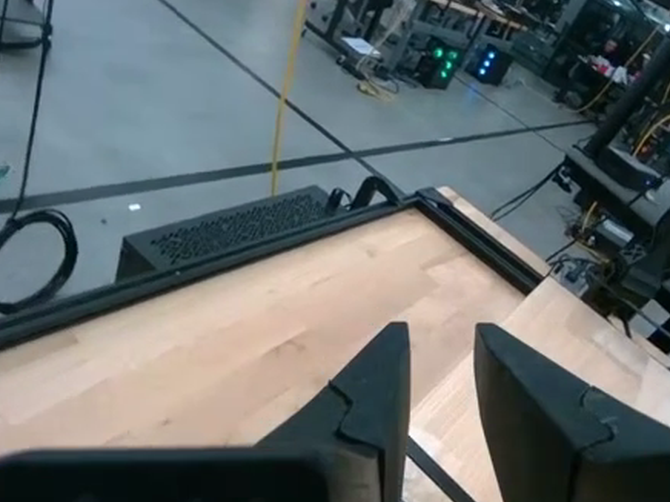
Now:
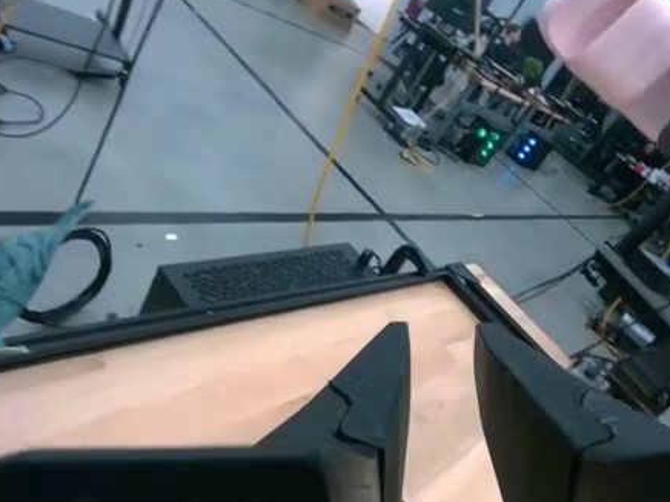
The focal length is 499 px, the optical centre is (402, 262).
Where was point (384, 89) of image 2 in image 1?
[331, 20]
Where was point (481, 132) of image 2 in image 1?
[438, 53]
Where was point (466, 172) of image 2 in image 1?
[427, 97]
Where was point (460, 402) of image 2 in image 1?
[447, 324]
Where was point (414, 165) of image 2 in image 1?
[373, 96]
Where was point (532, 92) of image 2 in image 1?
[485, 2]
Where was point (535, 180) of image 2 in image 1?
[499, 95]
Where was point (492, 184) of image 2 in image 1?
[456, 106]
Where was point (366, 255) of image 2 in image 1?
[336, 195]
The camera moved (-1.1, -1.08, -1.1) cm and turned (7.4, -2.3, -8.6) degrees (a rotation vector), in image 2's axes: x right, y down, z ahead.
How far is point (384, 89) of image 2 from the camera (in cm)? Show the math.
Match in image 1: (331, 20)
Lens distortion: small
With the camera's turn undone = (331, 20) rotated by (-7.4, 2.3, 8.6) degrees = (385, 90)
Parallax in x = 385 - 384 = 1 px, too small to triangulate
Depth ≈ 491.1 cm
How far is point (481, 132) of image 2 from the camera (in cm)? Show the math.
Match in image 1: (438, 53)
Lens distortion: small
With the camera's turn undone = (438, 53) rotated by (-7.4, 2.3, 8.6) degrees = (481, 133)
Parallax in y = 133 - 132 = 1 px, too small to triangulate
Depth ≈ 515.0 cm
